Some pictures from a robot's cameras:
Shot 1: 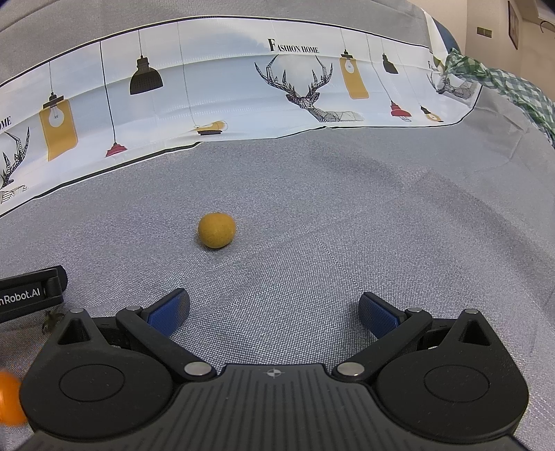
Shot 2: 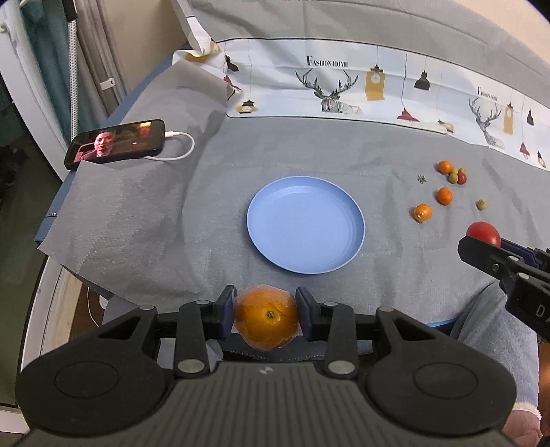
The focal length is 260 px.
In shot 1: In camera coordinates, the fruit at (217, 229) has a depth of 17.7 centimetres.
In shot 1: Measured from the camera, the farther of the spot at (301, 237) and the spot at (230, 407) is the spot at (301, 237).
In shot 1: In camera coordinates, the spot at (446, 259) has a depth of 16.9 centimetres.
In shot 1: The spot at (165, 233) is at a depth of 19.2 centimetres.
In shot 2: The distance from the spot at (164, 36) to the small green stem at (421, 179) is 100.6 centimetres.
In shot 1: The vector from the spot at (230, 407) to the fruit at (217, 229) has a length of 14.1 centimetres.
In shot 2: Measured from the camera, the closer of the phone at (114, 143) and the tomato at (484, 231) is the tomato.
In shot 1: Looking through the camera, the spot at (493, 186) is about 30.3 centimetres away.
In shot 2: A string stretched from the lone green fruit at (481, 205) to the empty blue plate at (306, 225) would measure 45.9 centimetres.
